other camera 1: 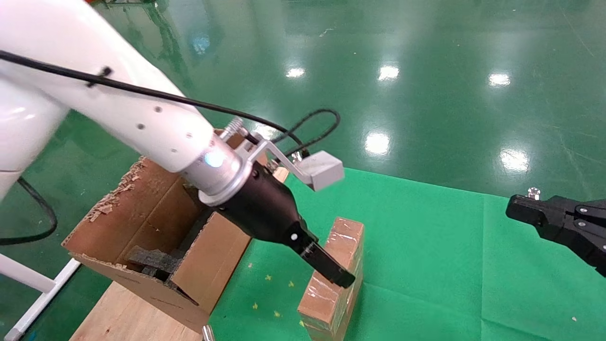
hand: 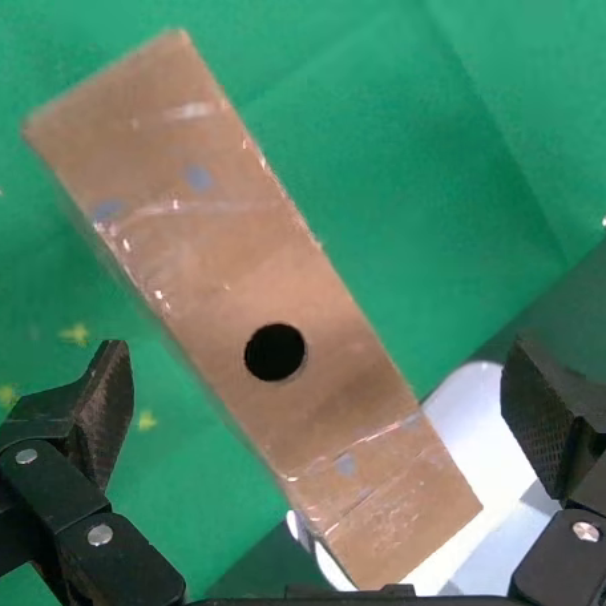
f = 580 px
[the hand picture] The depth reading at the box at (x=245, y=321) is sixteen centimetres.
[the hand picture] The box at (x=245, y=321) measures five centimetres across.
